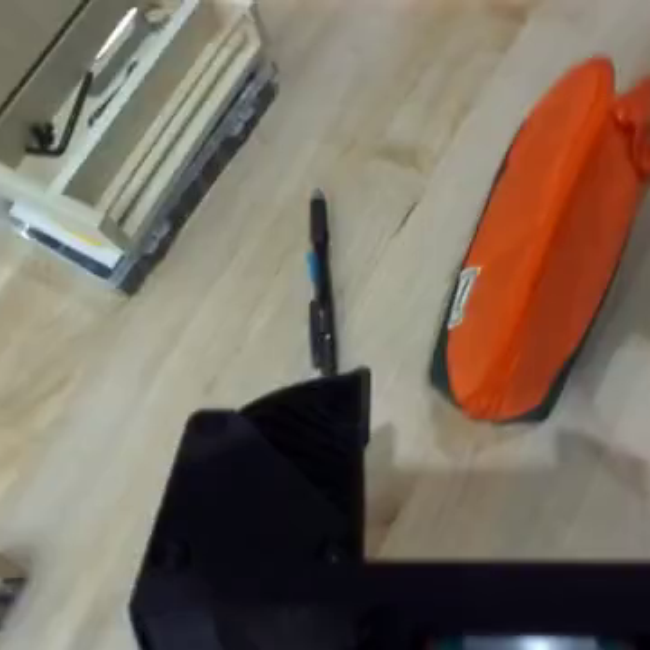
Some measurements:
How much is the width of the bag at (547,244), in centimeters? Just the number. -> 8.2
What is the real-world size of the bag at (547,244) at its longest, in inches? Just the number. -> 7.5
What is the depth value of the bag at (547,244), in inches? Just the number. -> 12.9
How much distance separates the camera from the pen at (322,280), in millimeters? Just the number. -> 427
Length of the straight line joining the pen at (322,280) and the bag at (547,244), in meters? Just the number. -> 0.156
